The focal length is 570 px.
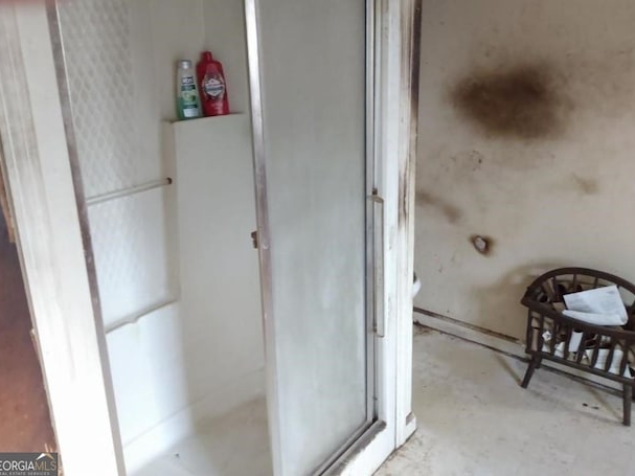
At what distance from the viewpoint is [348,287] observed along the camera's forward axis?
1.69 metres

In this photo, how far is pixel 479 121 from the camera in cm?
242

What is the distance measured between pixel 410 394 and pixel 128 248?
1.12 metres

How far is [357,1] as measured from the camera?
149 cm

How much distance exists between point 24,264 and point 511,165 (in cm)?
201

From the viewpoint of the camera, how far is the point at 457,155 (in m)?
2.53

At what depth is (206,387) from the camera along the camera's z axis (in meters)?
2.19

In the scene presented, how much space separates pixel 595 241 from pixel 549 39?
2.65ft

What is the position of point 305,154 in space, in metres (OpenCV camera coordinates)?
(-0.03, -0.21, 1.41)

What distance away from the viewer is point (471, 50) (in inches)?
92.9

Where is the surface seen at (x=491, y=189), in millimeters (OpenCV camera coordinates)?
(762, -211, 2474)

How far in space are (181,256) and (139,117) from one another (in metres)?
0.50

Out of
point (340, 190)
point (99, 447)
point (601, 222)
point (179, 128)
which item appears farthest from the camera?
point (601, 222)

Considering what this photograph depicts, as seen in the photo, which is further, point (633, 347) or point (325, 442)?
point (633, 347)

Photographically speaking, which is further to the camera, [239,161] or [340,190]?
[239,161]

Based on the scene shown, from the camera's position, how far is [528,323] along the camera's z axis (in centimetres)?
232

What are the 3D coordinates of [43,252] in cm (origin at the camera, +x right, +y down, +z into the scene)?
(-42, 2, 87)

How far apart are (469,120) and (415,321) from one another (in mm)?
1067

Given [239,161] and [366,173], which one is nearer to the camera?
[366,173]

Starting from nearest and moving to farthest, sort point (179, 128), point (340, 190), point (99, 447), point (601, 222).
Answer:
point (99, 447), point (340, 190), point (179, 128), point (601, 222)

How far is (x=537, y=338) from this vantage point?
2.34m

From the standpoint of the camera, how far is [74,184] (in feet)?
2.91

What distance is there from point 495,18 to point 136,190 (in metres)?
1.55
